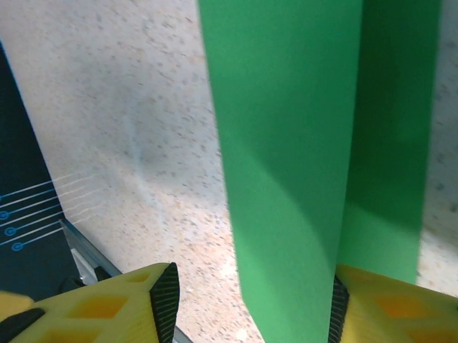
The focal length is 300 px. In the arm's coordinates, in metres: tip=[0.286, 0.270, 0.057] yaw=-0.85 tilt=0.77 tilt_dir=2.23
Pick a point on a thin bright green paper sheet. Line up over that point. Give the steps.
Thin bright green paper sheet: pixel (281, 39)
Going straight down, the gripper lands at: (325, 216)
Error right in the picture ~ -0.025 m
Error up in the picture ~ 0.069 m
Picture right, in the arm's axes = (cos(yaw), sin(yaw)) = (cos(-0.85), sin(-0.85)) = (0.660, -0.751)
Picture up, in the arm's axes = (-sin(yaw), cos(yaw)) = (0.751, 0.660)
Move = error right * picture right + error up * picture up = -0.025 * (0.660, -0.751) + 0.069 * (0.751, 0.660) = (0.035, 0.064) m
Goal = tip + move = (0.286, 0.270) + (0.035, 0.064) = (0.321, 0.334) m
Length of the move = sqrt(0.035**2 + 0.064**2) = 0.073 m
Already lined up (within 0.02 m)? 0.073 >= 0.02, so no
